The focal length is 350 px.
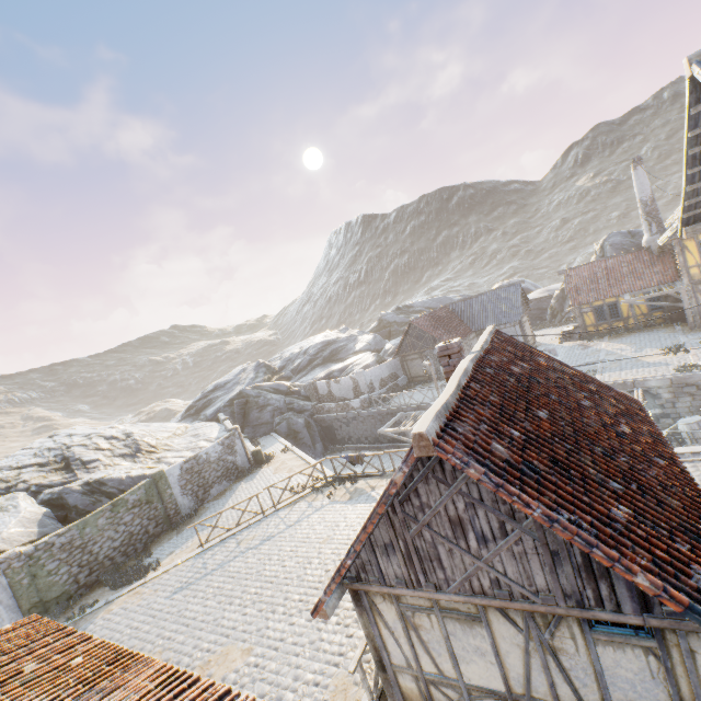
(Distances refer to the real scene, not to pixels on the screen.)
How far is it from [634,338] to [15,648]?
32810 mm

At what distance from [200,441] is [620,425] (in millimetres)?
28070

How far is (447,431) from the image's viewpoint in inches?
183

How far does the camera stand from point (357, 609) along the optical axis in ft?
22.6

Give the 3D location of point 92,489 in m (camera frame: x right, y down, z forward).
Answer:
(-14.44, 7.76, 19.62)

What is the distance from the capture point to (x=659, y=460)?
21.2 ft

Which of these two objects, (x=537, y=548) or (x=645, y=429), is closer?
(x=537, y=548)

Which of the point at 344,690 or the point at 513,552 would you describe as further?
the point at 344,690

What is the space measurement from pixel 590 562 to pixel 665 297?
28983 mm

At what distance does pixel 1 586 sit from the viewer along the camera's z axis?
13.7 metres

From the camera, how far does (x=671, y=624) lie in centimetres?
412

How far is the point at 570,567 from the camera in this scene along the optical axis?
4.52 metres

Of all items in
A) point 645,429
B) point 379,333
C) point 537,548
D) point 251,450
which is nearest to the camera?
point 537,548

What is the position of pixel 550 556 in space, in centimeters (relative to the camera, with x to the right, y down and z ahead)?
(263, 272, 461)

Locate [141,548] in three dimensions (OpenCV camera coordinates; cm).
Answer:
(-1071, 1014, 1798)

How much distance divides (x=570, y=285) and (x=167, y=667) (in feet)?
110

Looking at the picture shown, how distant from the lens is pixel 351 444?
103 feet

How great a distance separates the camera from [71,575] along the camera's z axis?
15.5 metres

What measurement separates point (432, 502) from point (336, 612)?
7.08 m

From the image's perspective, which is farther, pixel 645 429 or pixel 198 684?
pixel 645 429

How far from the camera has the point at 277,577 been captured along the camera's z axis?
482 inches

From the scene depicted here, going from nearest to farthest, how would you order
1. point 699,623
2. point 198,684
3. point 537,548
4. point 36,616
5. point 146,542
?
1. point 699,623
2. point 537,548
3. point 198,684
4. point 36,616
5. point 146,542

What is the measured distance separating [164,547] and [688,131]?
23.7 m
